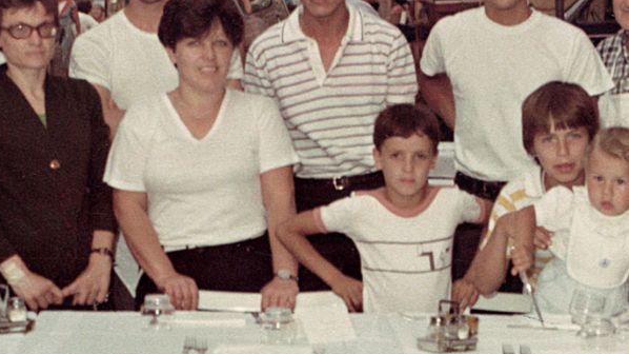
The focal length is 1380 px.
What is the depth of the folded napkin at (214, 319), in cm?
443.4
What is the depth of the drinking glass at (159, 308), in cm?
446.1
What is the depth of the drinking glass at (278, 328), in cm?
423.0
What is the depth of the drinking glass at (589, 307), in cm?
442.6
